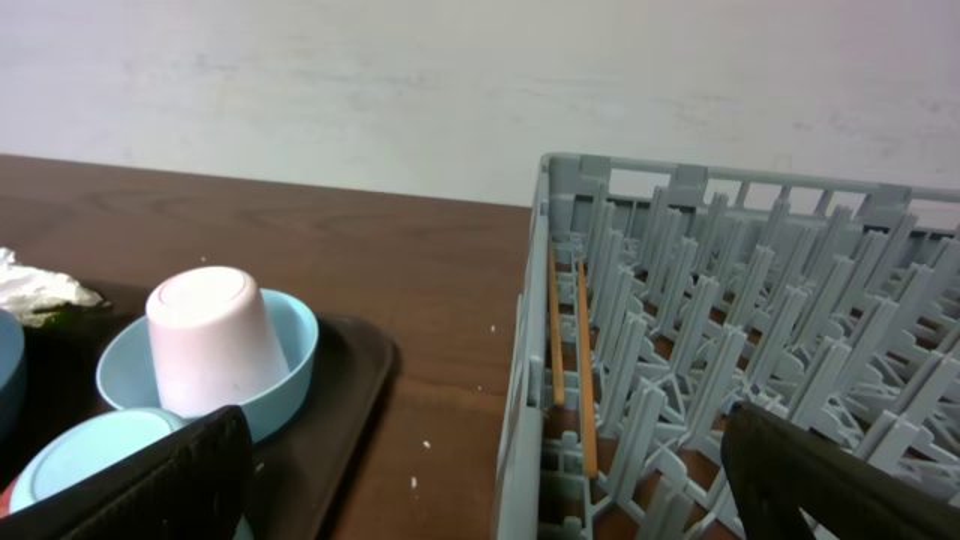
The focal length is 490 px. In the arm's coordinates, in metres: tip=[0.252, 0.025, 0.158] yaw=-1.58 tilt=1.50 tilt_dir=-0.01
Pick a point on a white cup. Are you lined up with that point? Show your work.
White cup: at (215, 344)
Spot straight below the gripper: below the image
Error right in the image ≈ -0.133 m
Error up in the image ≈ 0.133 m
Image right, in the arm's axes = (cos(yaw), sin(yaw)) = (cos(-1.58), sin(-1.58)) = (-0.009, -1.000)
Image up, in the arm's axes = (-sin(yaw), cos(yaw)) = (1.000, -0.009)
Move = error right × image right + error up × image up = -0.133 × (-0.009, -1.000) + 0.133 × (1.000, -0.009) = (0.134, 0.132) m
Target = tip + move = (0.252, 0.025) + (0.134, 0.132) = (0.386, 0.157) m
Length of the move = √(0.134² + 0.132²) = 0.188 m
Lined up (within 0.02 m)? 0.188 ≥ 0.02, so no
